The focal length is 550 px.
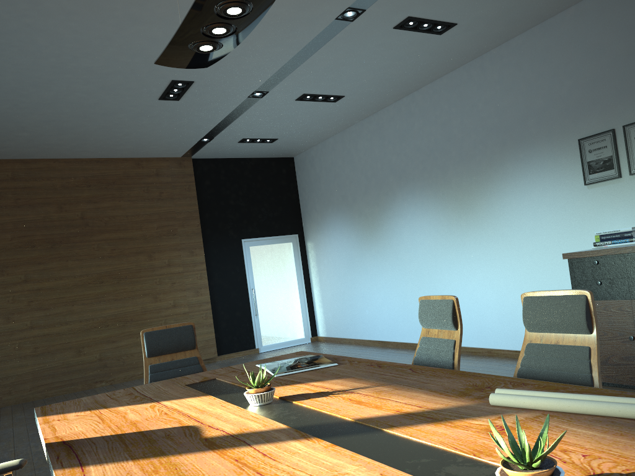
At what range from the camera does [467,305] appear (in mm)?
7319

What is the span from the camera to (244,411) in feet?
7.92

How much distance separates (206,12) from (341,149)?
286 inches

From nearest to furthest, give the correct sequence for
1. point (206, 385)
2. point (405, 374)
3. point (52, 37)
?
point (405, 374), point (206, 385), point (52, 37)

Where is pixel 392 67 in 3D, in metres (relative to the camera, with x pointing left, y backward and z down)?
(-0.91, -6.67, -2.38)

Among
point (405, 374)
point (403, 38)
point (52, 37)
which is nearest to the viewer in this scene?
point (405, 374)

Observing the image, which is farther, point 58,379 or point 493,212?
point 58,379

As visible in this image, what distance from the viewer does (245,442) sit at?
76.8 inches

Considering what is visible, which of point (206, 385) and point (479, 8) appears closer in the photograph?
point (206, 385)

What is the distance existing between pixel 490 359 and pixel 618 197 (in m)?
2.47

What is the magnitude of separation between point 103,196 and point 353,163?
13.7ft

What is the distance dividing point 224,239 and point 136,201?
5.57 ft

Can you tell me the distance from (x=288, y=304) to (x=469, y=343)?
4262 mm

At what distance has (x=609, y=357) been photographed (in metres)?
4.88

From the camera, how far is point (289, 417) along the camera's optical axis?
2229 millimetres

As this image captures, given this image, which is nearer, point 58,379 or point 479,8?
point 479,8

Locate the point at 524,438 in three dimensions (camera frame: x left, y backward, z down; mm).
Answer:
(-477, -1263, 403)

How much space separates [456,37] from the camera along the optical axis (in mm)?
6022

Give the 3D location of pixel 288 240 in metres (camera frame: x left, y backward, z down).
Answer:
(0.57, -10.81, -0.46)

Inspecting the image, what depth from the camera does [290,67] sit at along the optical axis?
6254 mm

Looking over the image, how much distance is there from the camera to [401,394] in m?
2.35

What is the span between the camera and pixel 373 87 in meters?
7.35

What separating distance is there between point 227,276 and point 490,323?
500 centimetres
